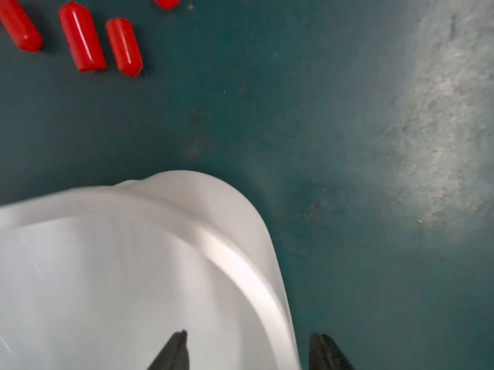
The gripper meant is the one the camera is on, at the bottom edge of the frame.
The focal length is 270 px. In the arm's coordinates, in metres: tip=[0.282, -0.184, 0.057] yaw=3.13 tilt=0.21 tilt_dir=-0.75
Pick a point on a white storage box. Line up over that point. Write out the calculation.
White storage box: pixel (33, 299)
Where the gripper would land: (267, 273)
Gap right in the picture ≈ -0.138 m
Gap up in the picture ≈ -0.026 m
Picture right, in the arm's axes = (cos(yaw), sin(yaw)) = (cos(3.13), sin(3.13)) = (-1.000, 0.012)
Picture up, in the arm's axes = (-sin(yaw), cos(yaw)) = (-0.012, -1.000)
Move = gap right * picture right + gap up * picture up = -0.138 * (-1.000, 0.012) + (-0.026) * (-0.012, -1.000) = (0.138, 0.024) m
Target = tip + move = (0.282, -0.184) + (0.138, 0.024) = (0.420, -0.160) m
Distance to move = sqrt(0.138^2 + 0.024^2) = 0.140 m
Already lined up (within 0.02 m)? 0.140 >= 0.02, so no
